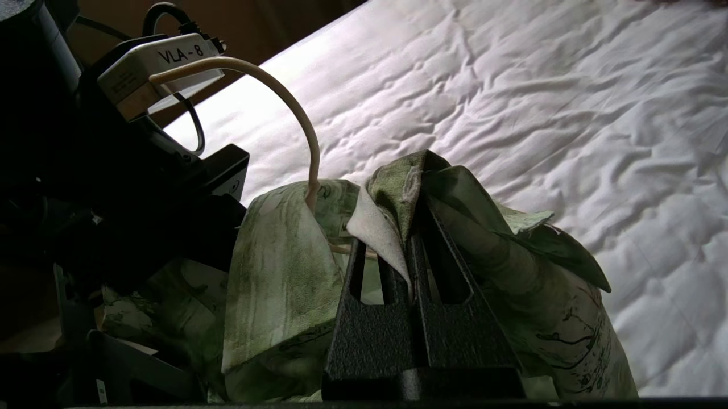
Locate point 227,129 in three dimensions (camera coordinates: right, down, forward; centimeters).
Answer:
(-28.4, -15.5, 75.0)

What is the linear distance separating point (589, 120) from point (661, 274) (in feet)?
0.815

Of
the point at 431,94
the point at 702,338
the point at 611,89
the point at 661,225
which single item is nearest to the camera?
the point at 702,338

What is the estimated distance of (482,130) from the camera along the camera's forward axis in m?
0.593

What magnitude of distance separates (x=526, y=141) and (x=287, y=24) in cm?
145.0

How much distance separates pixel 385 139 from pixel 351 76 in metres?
0.191

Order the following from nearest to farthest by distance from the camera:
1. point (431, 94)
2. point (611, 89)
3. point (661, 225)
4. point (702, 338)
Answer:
point (702, 338)
point (661, 225)
point (611, 89)
point (431, 94)

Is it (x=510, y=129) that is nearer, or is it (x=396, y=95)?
(x=510, y=129)

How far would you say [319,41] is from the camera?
0.834 metres

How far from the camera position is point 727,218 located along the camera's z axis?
1.428ft

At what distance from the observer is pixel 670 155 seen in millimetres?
488

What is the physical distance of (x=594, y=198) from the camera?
491 millimetres

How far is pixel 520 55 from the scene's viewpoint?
654 millimetres

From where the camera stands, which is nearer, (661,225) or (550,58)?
(661,225)

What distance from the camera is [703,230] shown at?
43.4 centimetres

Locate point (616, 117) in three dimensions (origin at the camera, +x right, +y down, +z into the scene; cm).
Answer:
(37.5, -13.1, 53.8)

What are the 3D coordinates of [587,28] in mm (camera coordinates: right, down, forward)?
(397, -316, 643)

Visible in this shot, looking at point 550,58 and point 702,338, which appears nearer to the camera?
point 702,338

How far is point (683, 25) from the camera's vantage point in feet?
1.939

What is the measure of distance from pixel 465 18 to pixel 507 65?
17.0 cm

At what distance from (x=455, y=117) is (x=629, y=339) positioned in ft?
1.316

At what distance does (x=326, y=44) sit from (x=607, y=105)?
571 mm

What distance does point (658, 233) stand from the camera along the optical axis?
1.454ft
